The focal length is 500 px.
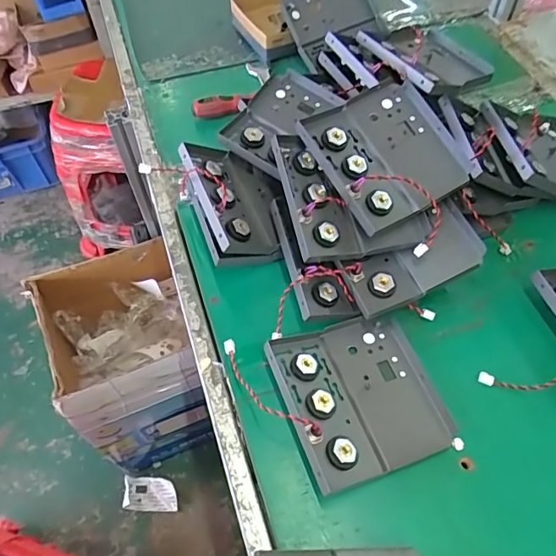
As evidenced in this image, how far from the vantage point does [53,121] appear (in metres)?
1.20

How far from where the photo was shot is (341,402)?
505 mm

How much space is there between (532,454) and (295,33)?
68.2 cm

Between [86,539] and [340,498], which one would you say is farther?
[86,539]

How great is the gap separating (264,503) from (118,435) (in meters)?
0.62

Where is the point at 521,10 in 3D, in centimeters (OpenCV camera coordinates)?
(43.2, -47.4, 88.1)

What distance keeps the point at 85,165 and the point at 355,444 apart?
106.2cm

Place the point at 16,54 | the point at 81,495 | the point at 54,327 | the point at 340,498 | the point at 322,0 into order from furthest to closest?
1. the point at 16,54
2. the point at 81,495
3. the point at 54,327
4. the point at 322,0
5. the point at 340,498

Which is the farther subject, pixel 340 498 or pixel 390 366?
pixel 390 366

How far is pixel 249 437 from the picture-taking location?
50.4cm

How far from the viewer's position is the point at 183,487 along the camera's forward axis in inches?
46.34

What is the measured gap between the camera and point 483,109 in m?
0.67

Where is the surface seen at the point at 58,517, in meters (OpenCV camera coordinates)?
(-0.505, 0.552, 1.140)

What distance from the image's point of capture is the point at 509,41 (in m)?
0.85

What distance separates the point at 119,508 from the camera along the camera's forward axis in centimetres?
115.7

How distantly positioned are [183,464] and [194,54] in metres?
0.92

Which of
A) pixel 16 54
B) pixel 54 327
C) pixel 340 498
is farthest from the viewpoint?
pixel 16 54

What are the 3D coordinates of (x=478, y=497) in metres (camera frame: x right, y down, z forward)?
(0.190, 0.208, 0.469)

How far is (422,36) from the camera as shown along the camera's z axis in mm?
804

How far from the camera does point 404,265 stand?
565 millimetres

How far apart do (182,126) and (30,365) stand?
93.3cm

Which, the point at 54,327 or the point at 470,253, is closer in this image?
the point at 470,253

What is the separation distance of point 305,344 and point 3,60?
1.30 meters
